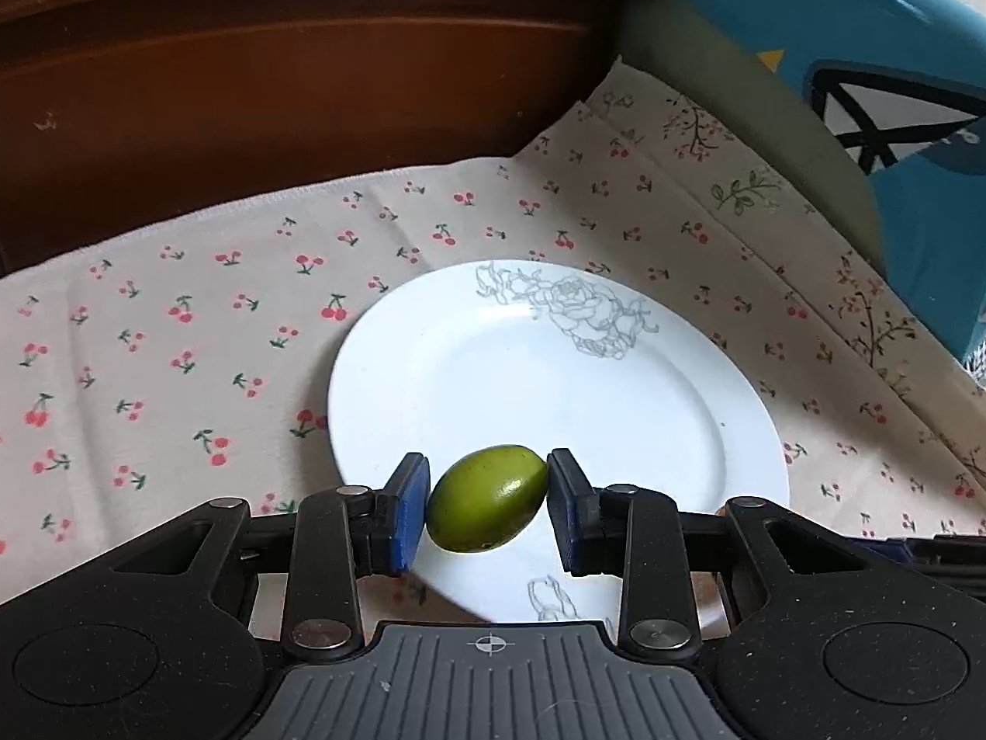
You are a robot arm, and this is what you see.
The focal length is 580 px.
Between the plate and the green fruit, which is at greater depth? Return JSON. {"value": "plate"}
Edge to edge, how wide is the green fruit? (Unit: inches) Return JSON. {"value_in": 0.9}
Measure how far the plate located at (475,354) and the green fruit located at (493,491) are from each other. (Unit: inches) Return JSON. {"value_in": 5.4}
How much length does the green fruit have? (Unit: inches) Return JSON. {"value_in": 1.3}
